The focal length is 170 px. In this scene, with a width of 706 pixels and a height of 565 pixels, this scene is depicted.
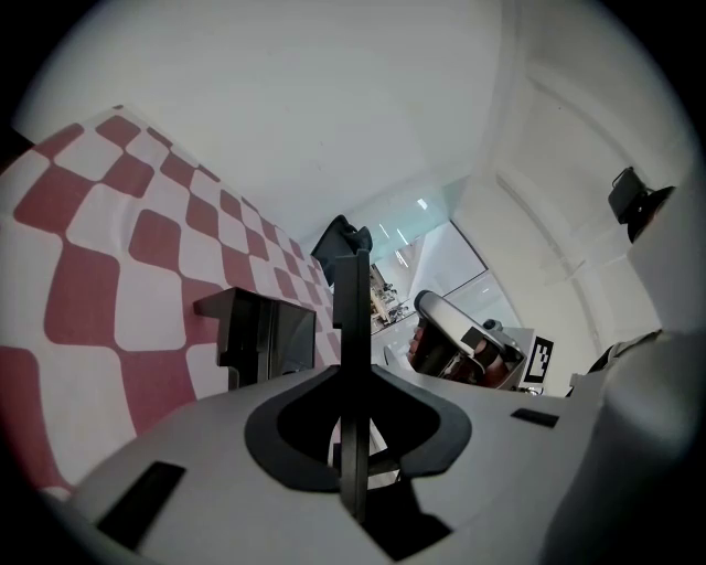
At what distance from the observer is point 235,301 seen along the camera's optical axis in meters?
0.117

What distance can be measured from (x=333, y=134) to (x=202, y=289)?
93.7 cm

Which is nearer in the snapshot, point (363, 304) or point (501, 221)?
point (363, 304)

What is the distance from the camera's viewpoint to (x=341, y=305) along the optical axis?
0.350 ft

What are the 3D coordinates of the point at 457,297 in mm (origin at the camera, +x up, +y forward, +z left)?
(-154, 1977, -1403)

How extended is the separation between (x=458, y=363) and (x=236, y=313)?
0.244 meters

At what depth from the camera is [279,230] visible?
1.604 feet

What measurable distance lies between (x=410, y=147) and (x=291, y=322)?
1284mm

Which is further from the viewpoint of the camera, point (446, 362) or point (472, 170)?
point (472, 170)

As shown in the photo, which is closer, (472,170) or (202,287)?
(202,287)

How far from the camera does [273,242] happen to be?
1.364 feet

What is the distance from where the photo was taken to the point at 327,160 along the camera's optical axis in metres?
0.810

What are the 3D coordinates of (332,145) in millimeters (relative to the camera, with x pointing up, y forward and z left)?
(747, 736, 91)

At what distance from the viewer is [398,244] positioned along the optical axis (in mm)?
1992

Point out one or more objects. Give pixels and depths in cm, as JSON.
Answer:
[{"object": "dark boxy block", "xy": [256, 337], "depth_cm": 14.4}]

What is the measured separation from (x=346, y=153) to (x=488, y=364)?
3.560 feet

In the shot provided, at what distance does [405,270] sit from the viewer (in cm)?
291.6

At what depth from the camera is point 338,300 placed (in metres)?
0.107
